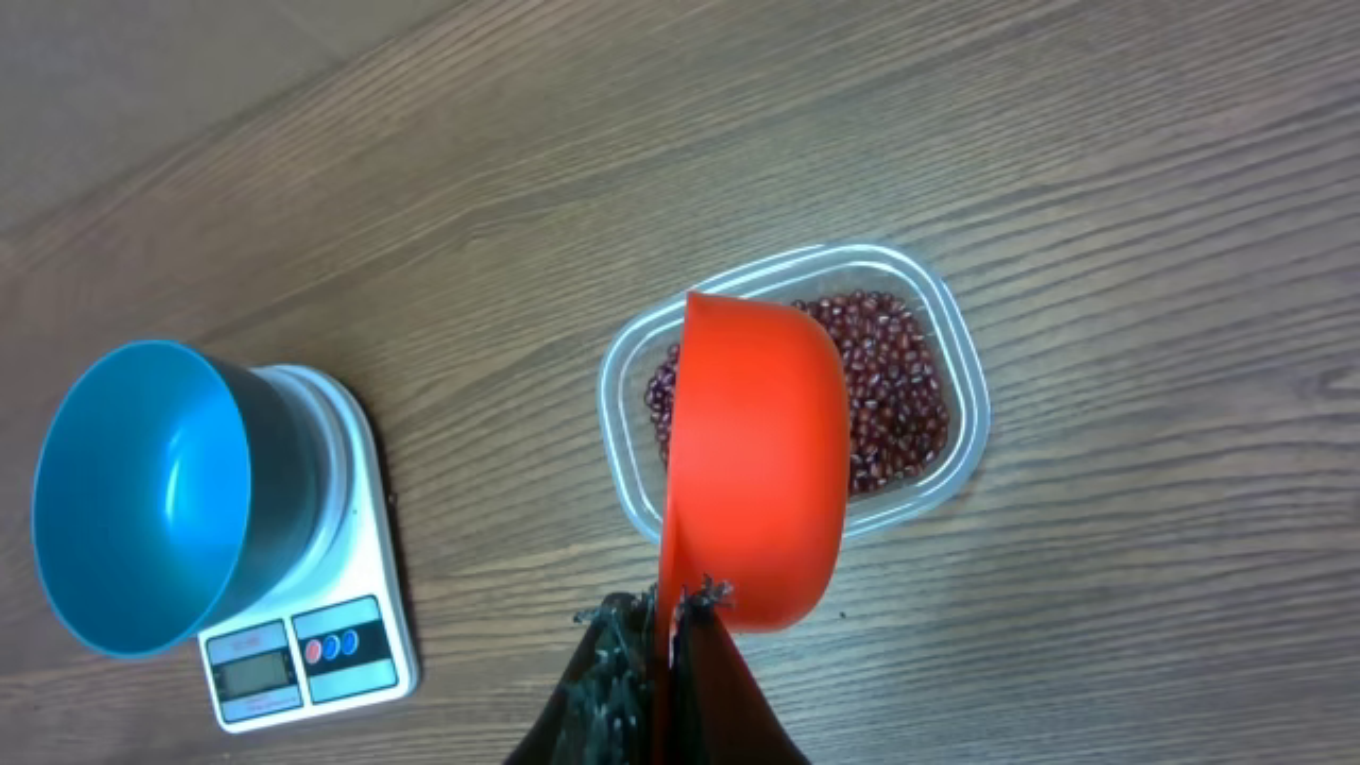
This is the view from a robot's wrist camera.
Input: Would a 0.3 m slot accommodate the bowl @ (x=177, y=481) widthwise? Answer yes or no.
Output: Yes.
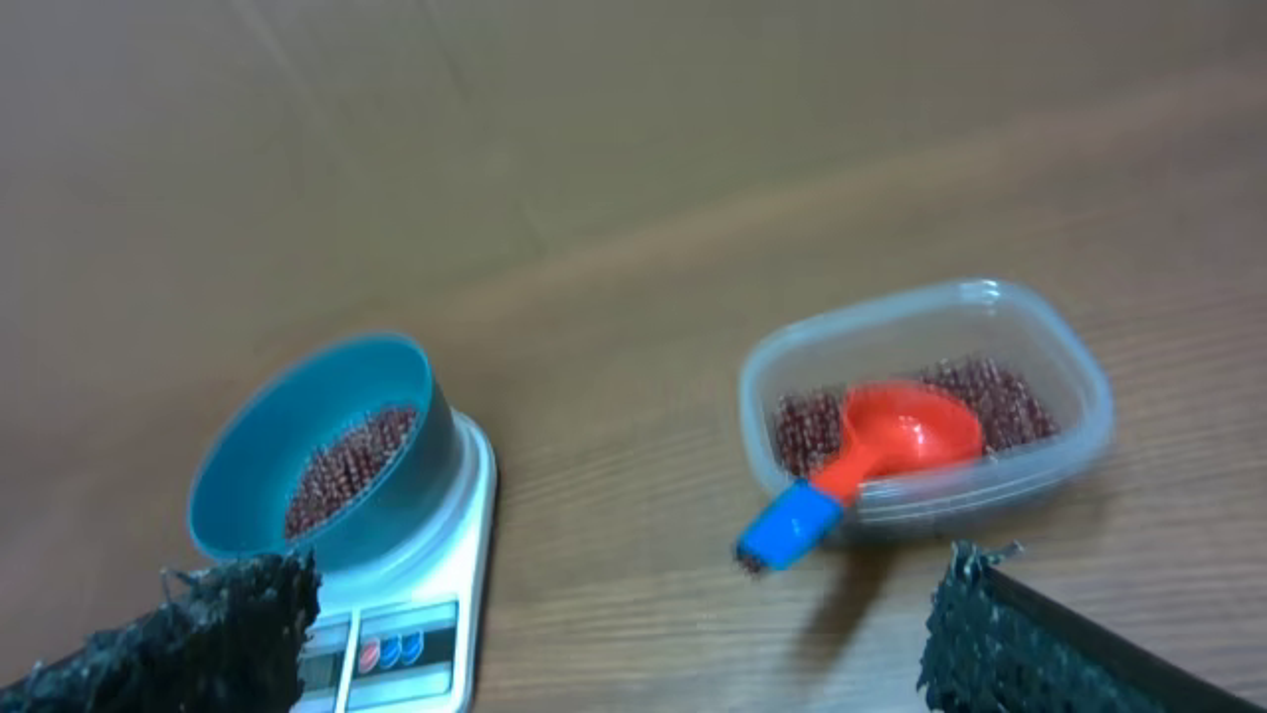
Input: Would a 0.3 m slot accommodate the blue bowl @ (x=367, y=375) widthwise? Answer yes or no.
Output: Yes.
